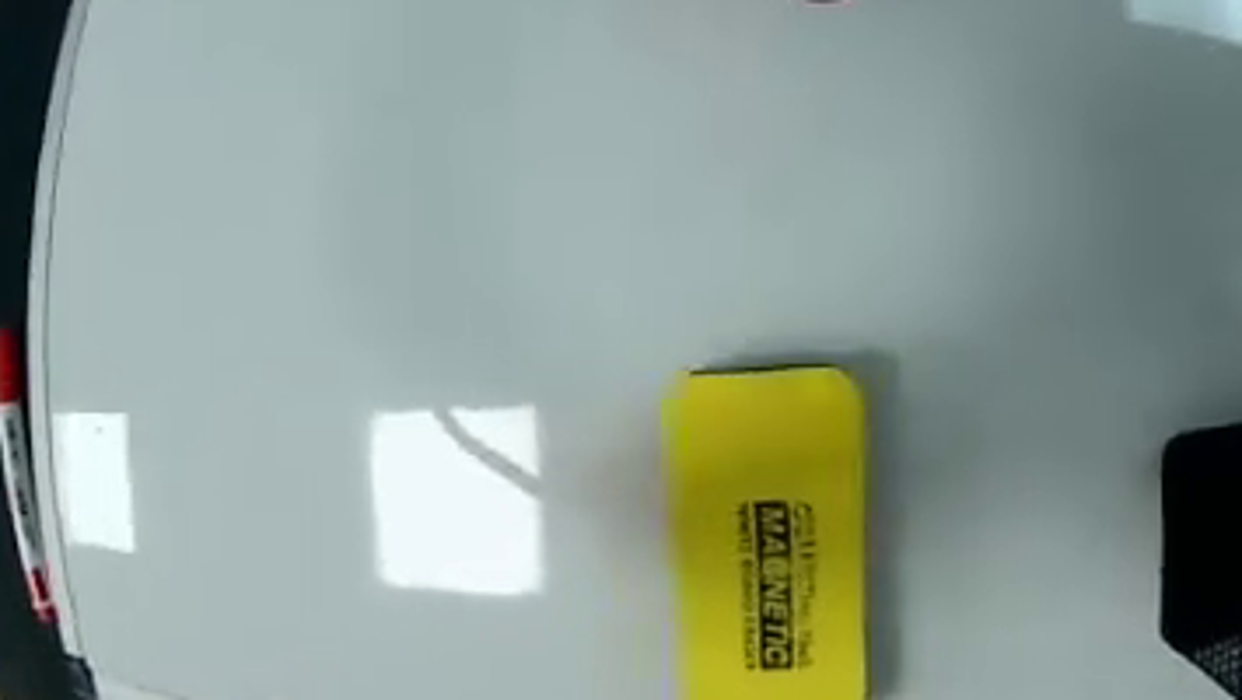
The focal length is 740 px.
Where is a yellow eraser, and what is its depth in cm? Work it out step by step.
Location: (764, 442)
Edges: (674, 571), (863, 569)
Span in pixels = √((863 - 674)² + (571 - 569)²) = 189 px
Actual span ≈ 4.8 cm
Depth = focal length × actual span / span in pixels = 740 × 4.8 / 189 = 18.8 cm
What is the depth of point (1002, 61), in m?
0.19
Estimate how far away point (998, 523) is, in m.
0.20
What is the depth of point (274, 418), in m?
0.22
